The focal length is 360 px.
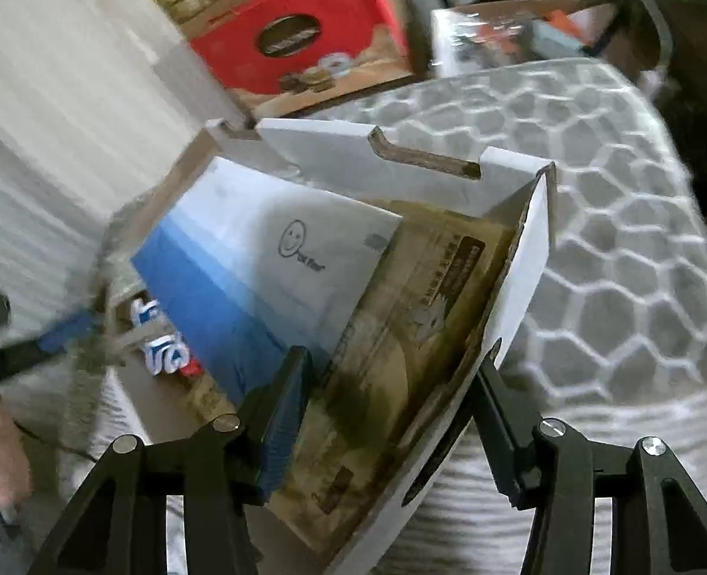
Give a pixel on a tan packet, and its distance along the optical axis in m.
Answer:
[425, 318], 0.108 m

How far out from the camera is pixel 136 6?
43.6 cm

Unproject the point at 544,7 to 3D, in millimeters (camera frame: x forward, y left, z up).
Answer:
(422, -326, 487)

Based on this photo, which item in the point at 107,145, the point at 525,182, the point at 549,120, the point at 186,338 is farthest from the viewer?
the point at 107,145

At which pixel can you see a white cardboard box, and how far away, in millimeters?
[518, 247], 95 millimeters

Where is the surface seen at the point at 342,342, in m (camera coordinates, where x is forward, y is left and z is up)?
(0.119, 0.004, -0.018)

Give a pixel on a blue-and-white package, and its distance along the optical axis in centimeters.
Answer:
(254,276), 15.2 centimeters

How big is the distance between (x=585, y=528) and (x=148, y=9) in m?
0.83

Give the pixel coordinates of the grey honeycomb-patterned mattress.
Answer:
(619, 199)

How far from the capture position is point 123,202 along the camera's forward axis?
1.538 feet

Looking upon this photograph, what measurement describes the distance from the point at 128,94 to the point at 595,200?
62.1 cm

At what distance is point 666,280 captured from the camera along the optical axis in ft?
0.41

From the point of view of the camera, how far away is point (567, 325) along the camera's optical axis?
5.58 inches

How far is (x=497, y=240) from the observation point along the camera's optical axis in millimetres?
106

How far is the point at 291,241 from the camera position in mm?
148

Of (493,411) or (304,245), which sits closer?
(493,411)

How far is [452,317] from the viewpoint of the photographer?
0.342ft

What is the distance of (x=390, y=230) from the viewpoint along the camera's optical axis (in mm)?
127

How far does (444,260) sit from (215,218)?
0.437 feet

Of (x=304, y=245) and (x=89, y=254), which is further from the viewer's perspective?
(x=89, y=254)

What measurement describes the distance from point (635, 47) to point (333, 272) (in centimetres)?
61.4
